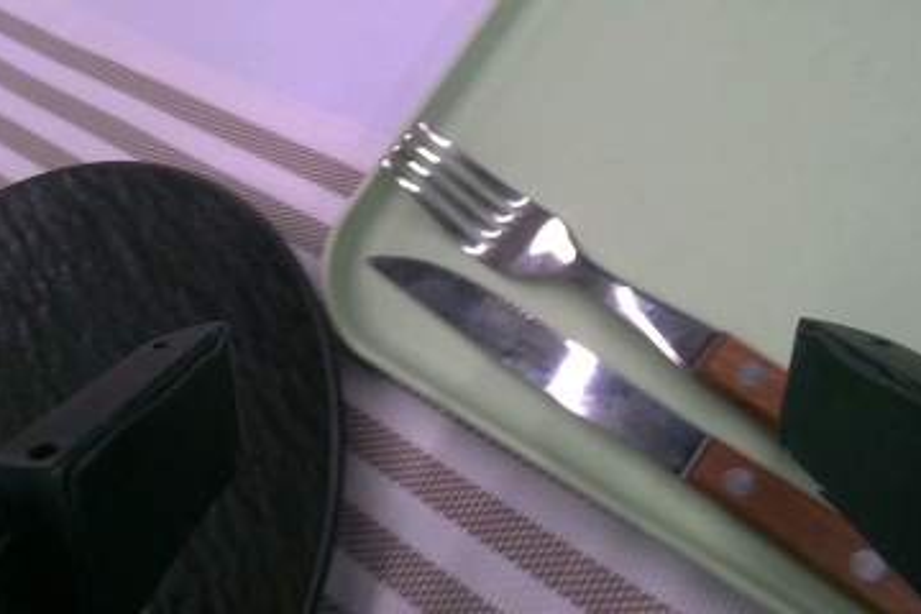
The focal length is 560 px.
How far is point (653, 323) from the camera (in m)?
0.150
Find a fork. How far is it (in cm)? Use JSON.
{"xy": [505, 228], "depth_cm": 17.1}
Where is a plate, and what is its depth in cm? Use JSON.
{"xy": [113, 254], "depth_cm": 18.6}
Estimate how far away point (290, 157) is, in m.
0.204
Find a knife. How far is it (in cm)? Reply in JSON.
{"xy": [538, 354], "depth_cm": 15.3}
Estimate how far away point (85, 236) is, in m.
0.190
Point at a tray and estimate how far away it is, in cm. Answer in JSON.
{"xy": [750, 141], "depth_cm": 16.3}
